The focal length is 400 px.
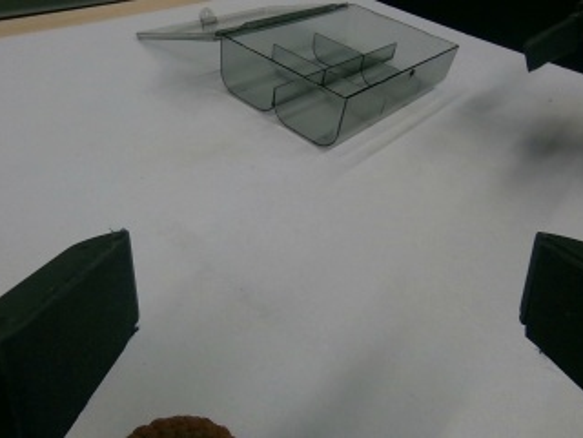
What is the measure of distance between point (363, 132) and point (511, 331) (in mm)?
181

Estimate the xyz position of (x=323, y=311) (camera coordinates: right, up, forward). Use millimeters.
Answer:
(16, -46, 198)

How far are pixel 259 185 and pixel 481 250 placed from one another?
145mm

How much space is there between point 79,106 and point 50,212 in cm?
11.1

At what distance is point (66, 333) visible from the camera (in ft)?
0.217

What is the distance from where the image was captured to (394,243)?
237mm

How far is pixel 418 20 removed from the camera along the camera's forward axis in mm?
534

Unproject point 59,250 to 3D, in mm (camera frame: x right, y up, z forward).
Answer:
(-119, -16, 202)

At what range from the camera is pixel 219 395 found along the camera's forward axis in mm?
163

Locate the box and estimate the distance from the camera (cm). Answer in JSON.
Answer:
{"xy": [336, 73], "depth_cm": 34.7}

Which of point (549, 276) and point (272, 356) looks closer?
point (549, 276)

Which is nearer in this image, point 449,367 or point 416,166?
point 449,367

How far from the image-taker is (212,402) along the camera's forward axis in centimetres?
16.1

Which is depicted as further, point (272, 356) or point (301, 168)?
point (301, 168)

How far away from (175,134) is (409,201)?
0.170m

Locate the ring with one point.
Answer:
(181, 427)

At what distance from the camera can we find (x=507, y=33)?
555mm

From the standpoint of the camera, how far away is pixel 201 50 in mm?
385

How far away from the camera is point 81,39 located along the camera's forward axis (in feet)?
1.208
